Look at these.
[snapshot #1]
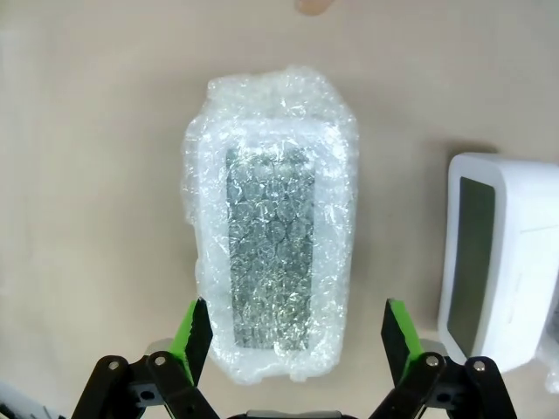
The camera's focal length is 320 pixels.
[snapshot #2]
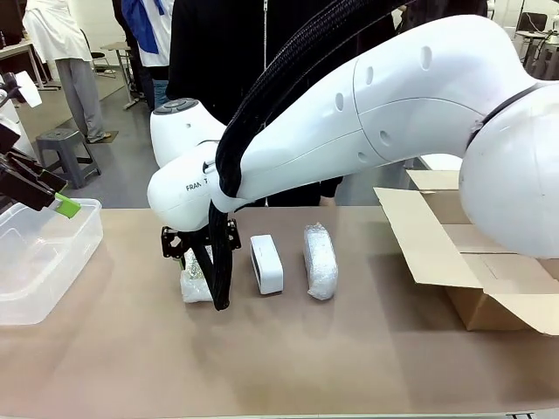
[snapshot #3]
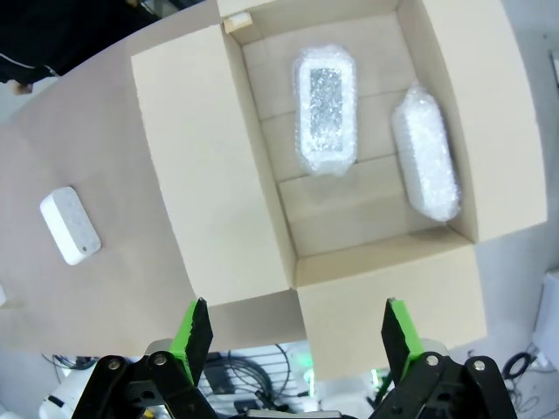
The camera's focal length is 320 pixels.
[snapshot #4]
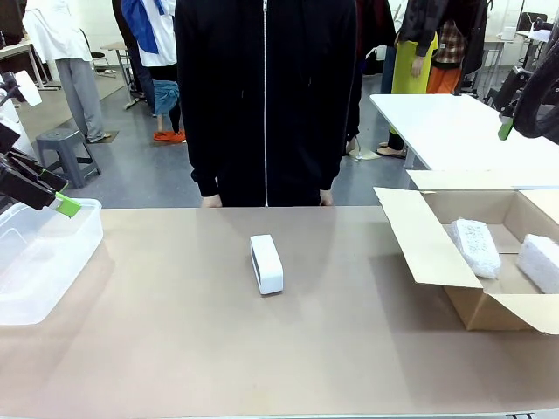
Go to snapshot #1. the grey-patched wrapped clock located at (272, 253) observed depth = 15 cm
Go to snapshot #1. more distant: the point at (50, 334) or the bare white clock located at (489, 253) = The point at (50, 334)
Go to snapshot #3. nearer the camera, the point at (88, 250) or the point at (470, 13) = The point at (470, 13)
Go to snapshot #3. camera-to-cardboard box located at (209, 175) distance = 37 cm
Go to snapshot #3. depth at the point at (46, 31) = 37 cm
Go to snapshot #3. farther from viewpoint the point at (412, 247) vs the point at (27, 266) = The point at (27, 266)
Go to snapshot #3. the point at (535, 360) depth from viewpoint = 145 cm
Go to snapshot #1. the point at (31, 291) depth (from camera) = 23 cm
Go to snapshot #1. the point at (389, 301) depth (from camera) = 13 cm
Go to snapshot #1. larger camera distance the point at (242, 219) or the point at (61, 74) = The point at (61, 74)
